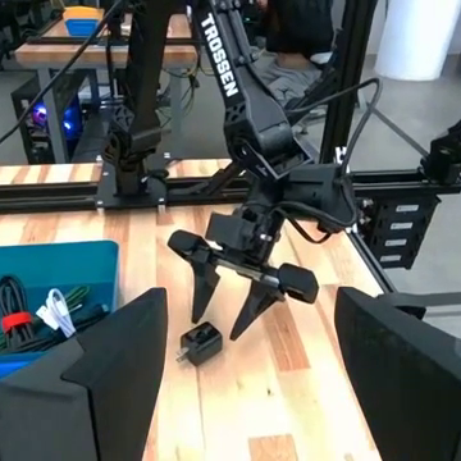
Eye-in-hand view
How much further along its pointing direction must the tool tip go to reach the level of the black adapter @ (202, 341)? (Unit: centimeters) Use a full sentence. The black adapter @ (202, 341) lies ahead of the gripper tips, along the gripper axis, by 30.5 cm.
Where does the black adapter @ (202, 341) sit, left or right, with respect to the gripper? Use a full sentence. Compared with the jaws, the black adapter @ (202, 341) is off to the left.
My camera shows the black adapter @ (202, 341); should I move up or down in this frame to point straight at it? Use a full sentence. For the fingers to point right at the black adapter @ (202, 341), the wrist-cam view says move down.
